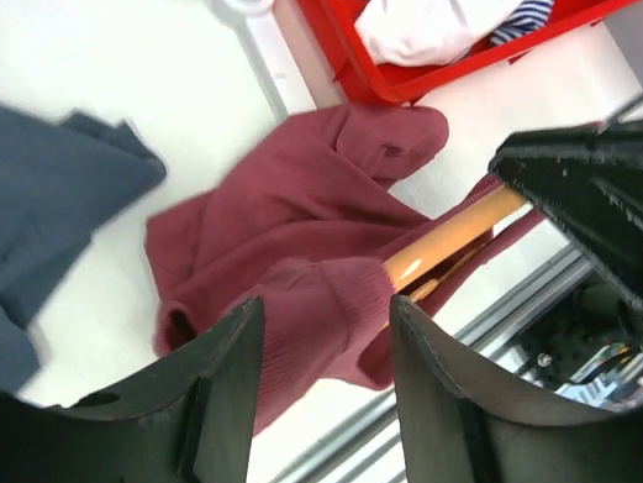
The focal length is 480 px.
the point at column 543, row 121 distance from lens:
554 mm
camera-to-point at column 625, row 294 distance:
183 mm
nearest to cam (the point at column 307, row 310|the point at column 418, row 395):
the point at column 418, row 395
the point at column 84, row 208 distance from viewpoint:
368 mm
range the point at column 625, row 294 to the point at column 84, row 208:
354 mm
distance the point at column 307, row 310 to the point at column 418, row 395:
71 mm
